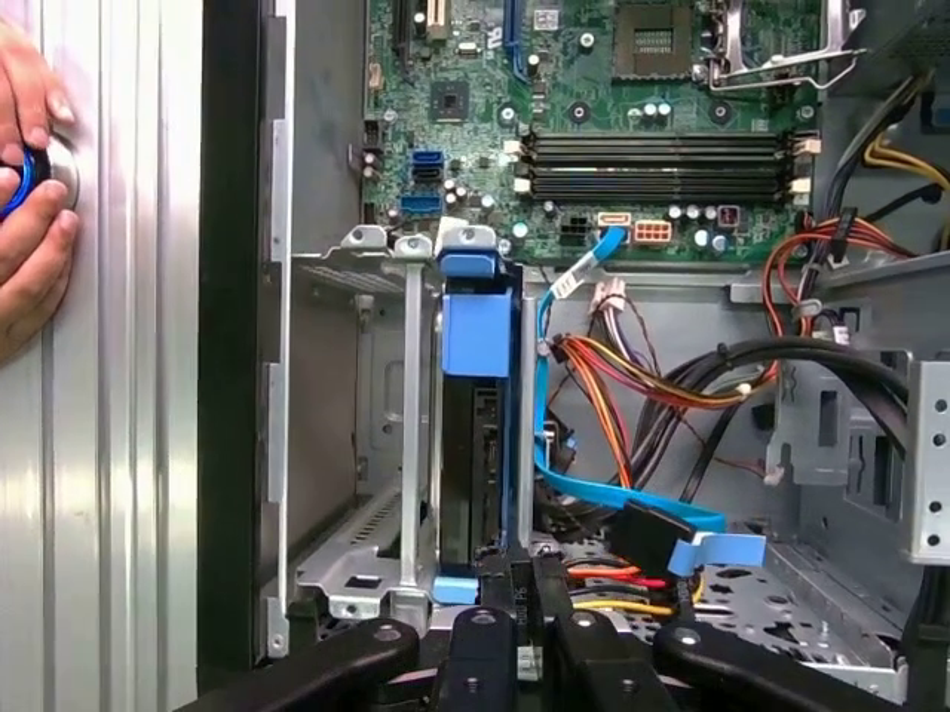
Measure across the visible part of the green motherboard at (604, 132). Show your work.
True size ≈ 23.6 cm
Opposite edges: (365, 132), (814, 132)
Size in the image = 814 − 365 = 449 px
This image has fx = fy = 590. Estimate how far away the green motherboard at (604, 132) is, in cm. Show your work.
Depth = focal length × true size ÷ size in the image = 590 × 23.6 ÷ 449 = 31.0 cm
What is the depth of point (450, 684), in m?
0.089
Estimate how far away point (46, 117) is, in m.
0.347
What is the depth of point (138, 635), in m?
0.374
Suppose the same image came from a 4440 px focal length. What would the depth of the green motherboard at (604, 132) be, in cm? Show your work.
Depth = focal length × true size ÷ size in the image = 4440 × 23.6 ÷ 449 = 233.4 cm
